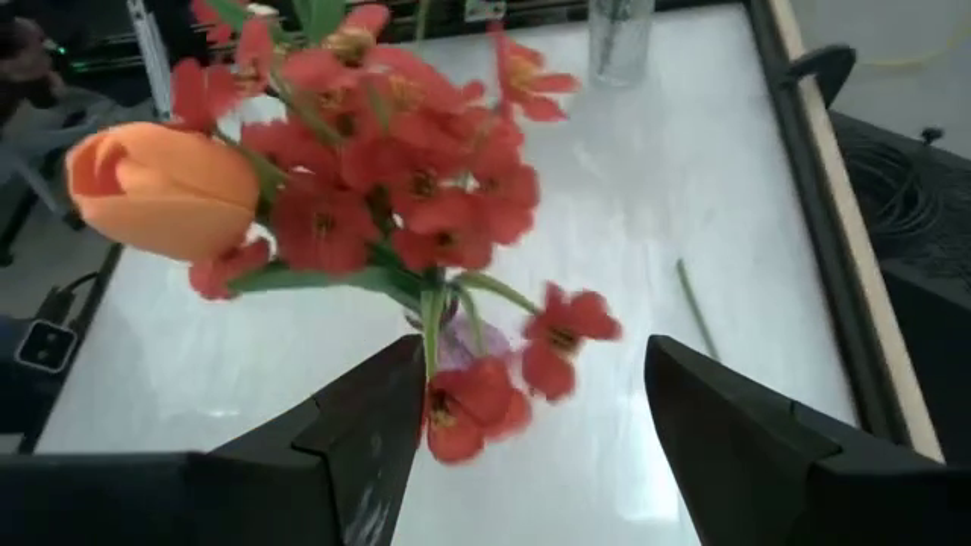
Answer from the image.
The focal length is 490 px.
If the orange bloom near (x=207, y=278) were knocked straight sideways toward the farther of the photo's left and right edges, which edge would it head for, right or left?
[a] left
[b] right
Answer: [b]
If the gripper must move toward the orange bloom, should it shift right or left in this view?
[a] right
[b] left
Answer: [b]
